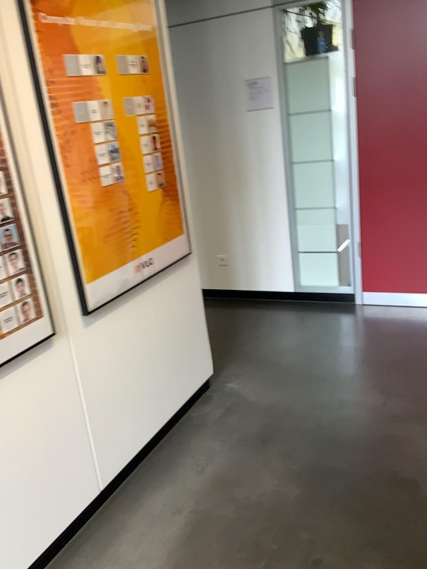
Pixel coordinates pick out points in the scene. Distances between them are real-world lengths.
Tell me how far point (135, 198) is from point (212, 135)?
210cm

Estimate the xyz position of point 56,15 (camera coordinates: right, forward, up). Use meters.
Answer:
(-0.57, 2.14, 0.98)

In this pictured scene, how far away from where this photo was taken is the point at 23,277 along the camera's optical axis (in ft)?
6.64

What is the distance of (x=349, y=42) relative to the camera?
3.94 metres

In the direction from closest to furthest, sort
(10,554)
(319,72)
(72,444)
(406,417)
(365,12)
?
1. (10,554)
2. (72,444)
3. (406,417)
4. (365,12)
5. (319,72)

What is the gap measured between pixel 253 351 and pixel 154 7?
2137mm

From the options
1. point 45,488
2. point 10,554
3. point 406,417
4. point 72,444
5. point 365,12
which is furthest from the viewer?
point 365,12

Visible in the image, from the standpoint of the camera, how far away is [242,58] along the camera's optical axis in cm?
428

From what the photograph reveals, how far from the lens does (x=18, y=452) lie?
2.04 metres

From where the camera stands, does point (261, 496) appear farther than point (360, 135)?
No

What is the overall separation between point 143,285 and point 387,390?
1.45 m

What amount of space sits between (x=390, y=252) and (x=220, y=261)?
4.50 ft

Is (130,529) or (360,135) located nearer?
(130,529)

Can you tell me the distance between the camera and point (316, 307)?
4454mm

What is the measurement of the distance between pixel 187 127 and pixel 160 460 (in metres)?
2.75

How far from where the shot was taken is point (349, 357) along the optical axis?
3617 mm

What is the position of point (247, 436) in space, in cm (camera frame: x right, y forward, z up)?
(17, 291, -76)

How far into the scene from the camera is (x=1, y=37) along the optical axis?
1.93 metres

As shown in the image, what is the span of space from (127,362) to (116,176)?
2.73 ft

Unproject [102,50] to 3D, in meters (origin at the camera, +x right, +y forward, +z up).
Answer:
(-0.45, 2.38, 0.95)

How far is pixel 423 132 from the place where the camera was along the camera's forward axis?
12.8 feet

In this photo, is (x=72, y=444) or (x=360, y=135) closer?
(x=72, y=444)

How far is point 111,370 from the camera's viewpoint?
2543 mm
